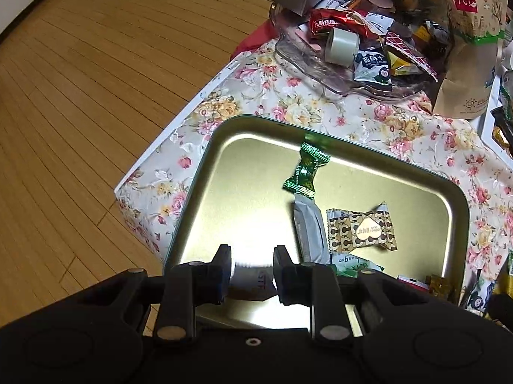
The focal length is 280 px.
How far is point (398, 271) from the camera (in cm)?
26.8
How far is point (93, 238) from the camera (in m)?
0.58
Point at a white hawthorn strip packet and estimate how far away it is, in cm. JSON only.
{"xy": [251, 279], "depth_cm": 26.1}
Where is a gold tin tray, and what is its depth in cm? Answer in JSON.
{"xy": [243, 167], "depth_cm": 29.8}
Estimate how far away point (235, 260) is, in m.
0.27
